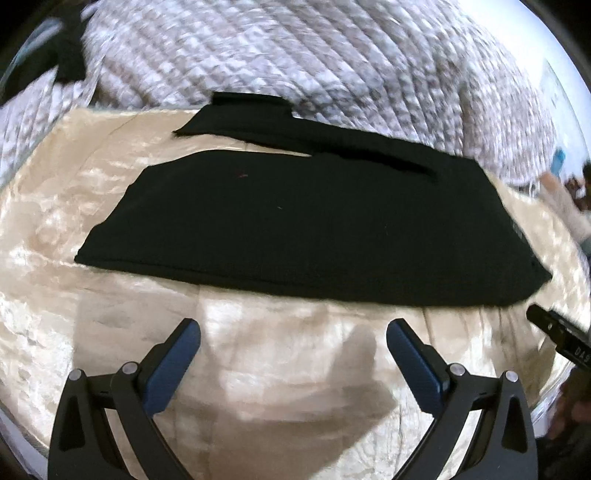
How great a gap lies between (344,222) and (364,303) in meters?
0.066

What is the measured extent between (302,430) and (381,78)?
1.596 ft

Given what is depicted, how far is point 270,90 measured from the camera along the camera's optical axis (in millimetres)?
326

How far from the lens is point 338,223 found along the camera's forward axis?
0.167 metres

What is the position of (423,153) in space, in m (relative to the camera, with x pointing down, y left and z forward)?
(-0.158, -0.207, 0.290)

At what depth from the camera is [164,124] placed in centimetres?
26.8

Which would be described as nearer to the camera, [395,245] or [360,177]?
[395,245]

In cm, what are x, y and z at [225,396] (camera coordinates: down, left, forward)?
(7.0, 3.2, 9.1)

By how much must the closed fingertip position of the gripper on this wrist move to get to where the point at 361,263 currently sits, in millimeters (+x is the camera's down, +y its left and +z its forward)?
(-28, -46, 15)

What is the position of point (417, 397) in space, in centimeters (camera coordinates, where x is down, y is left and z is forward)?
(5.8, -5.0, 6.7)

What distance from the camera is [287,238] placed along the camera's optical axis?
15.2 centimetres

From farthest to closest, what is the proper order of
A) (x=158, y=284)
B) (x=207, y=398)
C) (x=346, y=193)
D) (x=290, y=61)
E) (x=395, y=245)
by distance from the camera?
(x=290, y=61)
(x=346, y=193)
(x=395, y=245)
(x=158, y=284)
(x=207, y=398)

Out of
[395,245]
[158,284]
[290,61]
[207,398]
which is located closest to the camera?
[207,398]

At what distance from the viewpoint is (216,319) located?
11.6 centimetres

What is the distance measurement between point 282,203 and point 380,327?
0.374 feet

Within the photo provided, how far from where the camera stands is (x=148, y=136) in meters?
0.244

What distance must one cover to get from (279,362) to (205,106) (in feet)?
1.309

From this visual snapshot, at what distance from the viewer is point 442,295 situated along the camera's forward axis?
13.8cm

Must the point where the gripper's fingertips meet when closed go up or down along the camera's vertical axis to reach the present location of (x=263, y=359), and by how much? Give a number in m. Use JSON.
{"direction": "down", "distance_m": 0.020}

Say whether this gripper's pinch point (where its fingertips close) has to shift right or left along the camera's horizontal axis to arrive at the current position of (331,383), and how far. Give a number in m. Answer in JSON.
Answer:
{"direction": "right", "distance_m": 0.021}

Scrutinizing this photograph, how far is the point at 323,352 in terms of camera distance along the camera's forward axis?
112mm

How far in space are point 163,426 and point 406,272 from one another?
0.177 m

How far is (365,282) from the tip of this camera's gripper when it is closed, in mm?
50

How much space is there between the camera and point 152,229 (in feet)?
0.461

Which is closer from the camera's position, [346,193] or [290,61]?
[346,193]

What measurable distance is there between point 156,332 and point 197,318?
2.6cm

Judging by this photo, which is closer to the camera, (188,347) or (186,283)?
(188,347)
